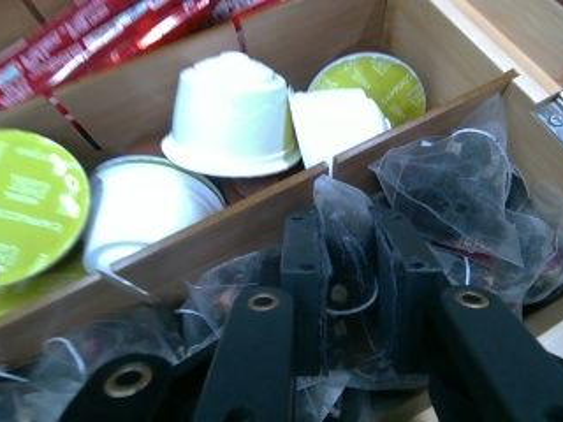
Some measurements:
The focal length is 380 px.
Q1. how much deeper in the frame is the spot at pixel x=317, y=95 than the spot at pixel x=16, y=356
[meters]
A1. 0.027 m

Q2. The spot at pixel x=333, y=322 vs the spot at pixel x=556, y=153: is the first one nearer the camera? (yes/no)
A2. Yes

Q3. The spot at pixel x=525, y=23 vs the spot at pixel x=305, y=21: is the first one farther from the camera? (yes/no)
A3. No

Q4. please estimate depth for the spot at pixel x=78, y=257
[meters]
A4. 0.132 m

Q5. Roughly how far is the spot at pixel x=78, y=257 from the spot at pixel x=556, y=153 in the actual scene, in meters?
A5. 0.159 m

